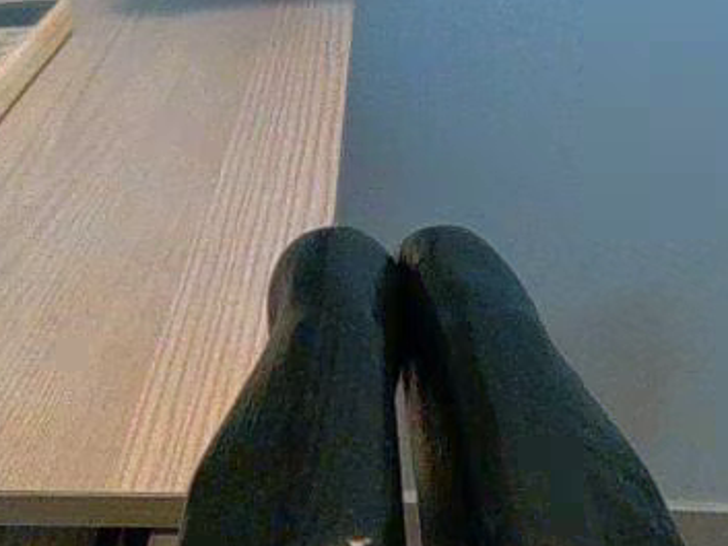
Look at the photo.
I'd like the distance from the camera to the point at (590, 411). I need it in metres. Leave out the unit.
0.069
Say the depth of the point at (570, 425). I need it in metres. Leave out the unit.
0.066
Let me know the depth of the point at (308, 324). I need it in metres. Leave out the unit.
0.078
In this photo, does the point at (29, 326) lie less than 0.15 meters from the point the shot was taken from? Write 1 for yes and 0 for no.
0
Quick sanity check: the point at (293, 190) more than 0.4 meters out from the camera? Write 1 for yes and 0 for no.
0
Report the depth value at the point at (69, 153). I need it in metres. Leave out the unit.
0.333
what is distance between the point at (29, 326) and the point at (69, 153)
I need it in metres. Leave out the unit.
0.109
